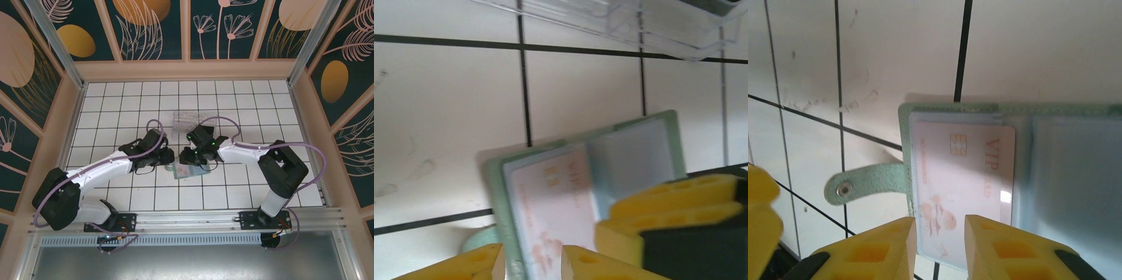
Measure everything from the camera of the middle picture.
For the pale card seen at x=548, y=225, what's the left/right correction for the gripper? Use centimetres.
Right by 1.1 centimeters.

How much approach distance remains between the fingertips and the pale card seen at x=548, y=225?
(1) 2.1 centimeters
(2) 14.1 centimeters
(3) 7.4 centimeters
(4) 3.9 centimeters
(3) 7.4 centimeters

